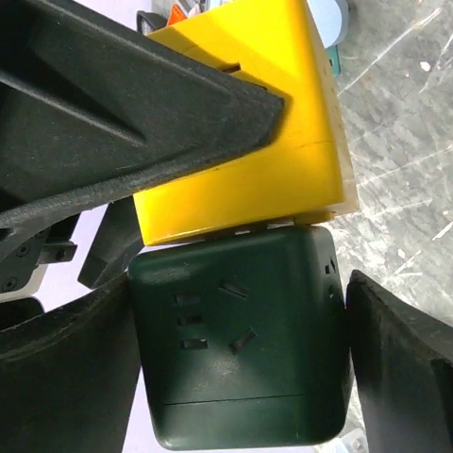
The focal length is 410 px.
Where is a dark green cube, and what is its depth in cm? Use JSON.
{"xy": [240, 299], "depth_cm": 10.7}
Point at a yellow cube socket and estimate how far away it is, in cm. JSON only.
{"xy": [253, 38], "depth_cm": 10.4}
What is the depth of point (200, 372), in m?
0.111
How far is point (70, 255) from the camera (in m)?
0.194
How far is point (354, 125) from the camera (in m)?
0.333
